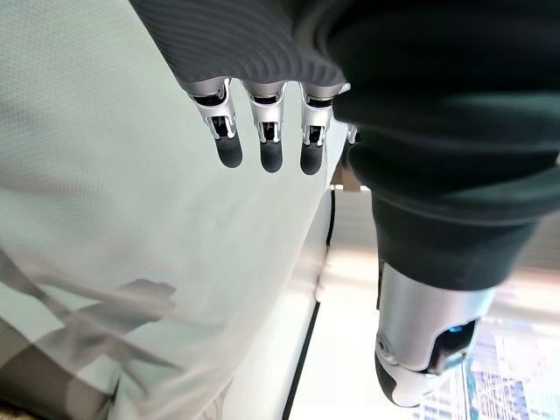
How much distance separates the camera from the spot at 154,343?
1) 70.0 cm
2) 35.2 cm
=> 2
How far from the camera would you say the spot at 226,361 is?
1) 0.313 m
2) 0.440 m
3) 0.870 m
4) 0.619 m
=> 2
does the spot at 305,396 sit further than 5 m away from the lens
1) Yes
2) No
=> 2
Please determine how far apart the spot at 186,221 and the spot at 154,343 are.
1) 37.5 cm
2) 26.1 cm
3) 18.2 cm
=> 3
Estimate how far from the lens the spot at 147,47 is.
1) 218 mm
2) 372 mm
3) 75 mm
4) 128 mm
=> 1
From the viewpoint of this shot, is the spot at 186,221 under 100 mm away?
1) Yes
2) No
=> 2
